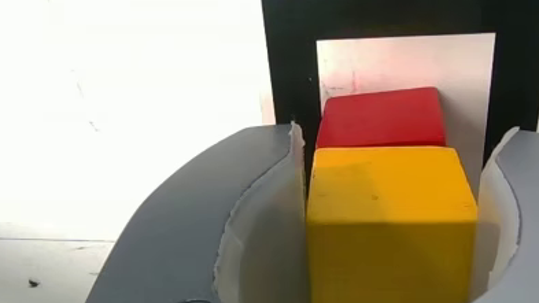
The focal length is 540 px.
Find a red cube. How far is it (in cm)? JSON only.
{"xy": [405, 117], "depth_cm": 17.7}
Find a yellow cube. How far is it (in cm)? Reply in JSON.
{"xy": [386, 274], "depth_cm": 12.4}
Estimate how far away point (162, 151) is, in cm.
22.3
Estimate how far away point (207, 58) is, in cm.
19.9
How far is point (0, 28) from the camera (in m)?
0.203
